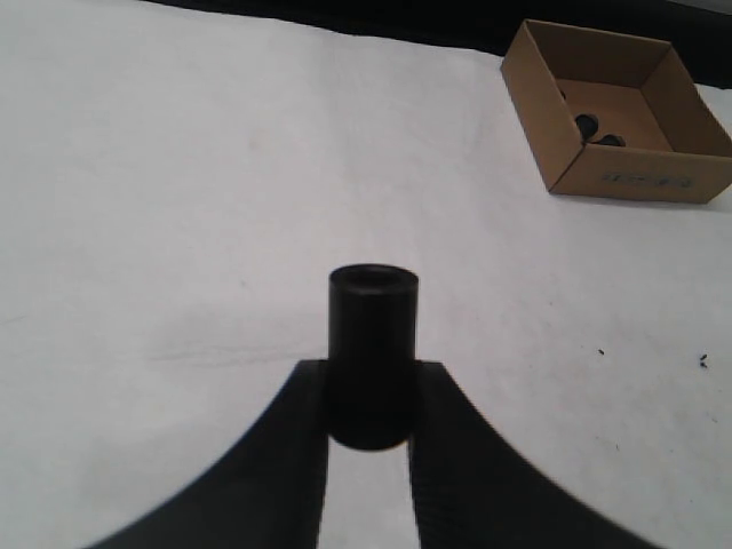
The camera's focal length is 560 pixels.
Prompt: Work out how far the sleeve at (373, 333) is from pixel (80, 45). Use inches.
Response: 14.7

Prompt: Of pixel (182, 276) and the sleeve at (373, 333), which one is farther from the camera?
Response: pixel (182, 276)

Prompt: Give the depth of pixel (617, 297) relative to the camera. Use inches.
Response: 15.0

